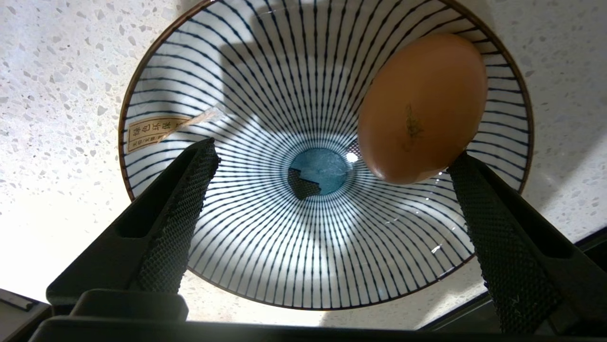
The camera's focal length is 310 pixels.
nearer item, the point at (101, 295) vs the point at (308, 254): point at (101, 295)
the point at (526, 113) camera depth (m): 0.126
the point at (39, 253) z distance from camera (m): 0.220
sensor-to-point at (371, 72) distance (m): 0.139
